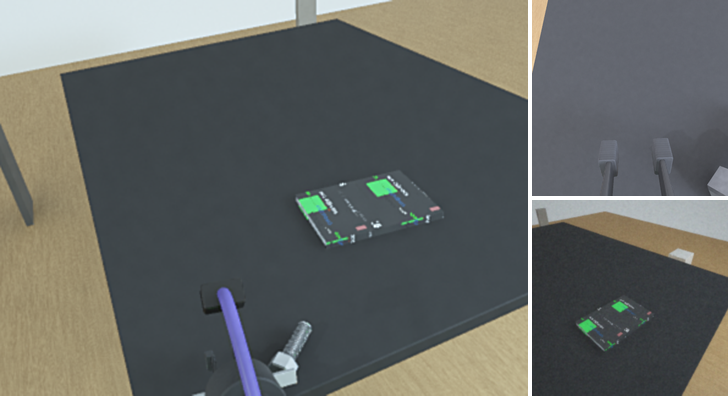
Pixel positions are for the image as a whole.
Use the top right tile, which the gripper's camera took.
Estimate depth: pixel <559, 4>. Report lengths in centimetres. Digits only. 27.2
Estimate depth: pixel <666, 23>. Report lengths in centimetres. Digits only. 22.3
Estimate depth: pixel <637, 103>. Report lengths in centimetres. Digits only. 16.9
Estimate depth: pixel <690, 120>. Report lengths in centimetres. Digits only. 15.3
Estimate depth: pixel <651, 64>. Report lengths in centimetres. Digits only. 19.1
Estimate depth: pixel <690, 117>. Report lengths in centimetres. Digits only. 15.5
